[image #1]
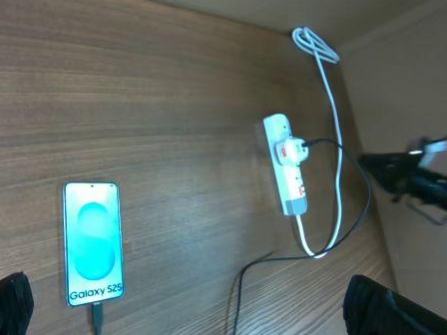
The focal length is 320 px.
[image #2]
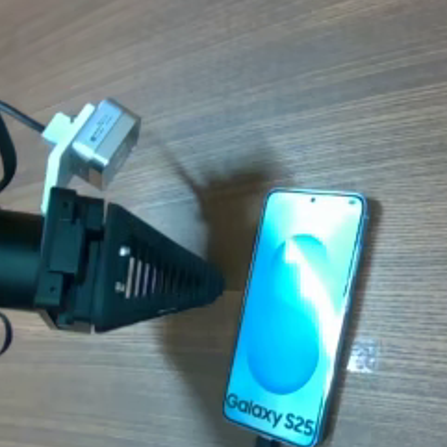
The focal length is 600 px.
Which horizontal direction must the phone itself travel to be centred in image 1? right
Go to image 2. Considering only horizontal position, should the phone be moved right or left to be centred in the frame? left
